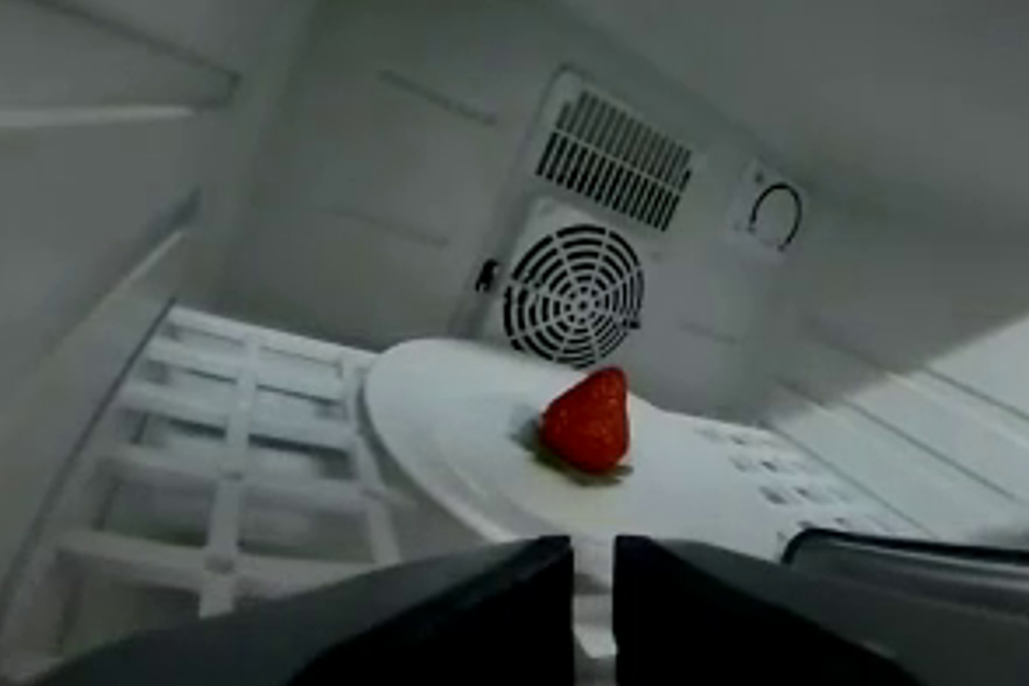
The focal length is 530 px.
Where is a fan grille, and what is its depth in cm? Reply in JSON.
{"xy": [572, 292], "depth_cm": 26.4}
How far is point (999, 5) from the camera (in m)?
0.113
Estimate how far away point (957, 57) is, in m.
0.147
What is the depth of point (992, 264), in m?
0.257
